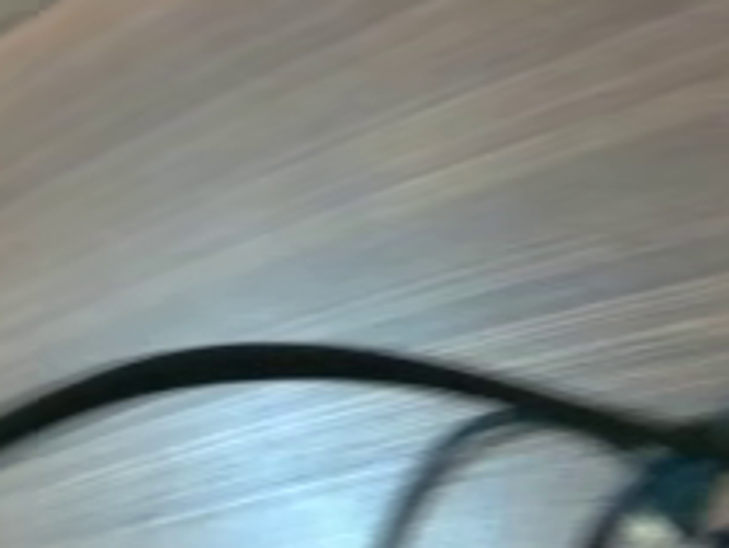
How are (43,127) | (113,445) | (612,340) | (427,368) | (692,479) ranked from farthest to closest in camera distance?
(43,127) → (113,445) → (427,368) → (612,340) → (692,479)

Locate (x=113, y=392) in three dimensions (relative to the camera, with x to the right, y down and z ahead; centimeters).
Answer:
(-11.6, 5.5, 51.0)

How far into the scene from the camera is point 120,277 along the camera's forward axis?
1.723 feet

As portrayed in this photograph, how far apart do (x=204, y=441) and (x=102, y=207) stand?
13.6 cm

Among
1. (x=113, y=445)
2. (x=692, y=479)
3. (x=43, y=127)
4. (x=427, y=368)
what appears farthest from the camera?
(x=43, y=127)

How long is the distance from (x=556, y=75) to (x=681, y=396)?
12.5 cm

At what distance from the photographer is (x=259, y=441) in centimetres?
45.6

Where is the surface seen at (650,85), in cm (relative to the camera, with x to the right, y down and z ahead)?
(9.4, -6.1, 39.9)

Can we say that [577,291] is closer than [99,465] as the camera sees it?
Yes

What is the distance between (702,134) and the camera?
385mm

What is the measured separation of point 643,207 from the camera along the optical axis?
390 millimetres

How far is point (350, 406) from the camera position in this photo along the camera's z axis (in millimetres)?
436

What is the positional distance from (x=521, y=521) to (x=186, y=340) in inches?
6.98

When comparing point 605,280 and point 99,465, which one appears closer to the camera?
point 605,280

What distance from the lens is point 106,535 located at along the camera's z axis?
1.617ft

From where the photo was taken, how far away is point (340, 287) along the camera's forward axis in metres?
0.45

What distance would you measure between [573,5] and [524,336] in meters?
0.12

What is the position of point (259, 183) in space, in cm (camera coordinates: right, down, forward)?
(-4.6, -3.7, 48.8)

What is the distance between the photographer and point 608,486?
0.37 meters

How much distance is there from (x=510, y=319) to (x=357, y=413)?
7.1 cm

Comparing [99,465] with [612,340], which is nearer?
[612,340]

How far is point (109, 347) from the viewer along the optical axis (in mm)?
518
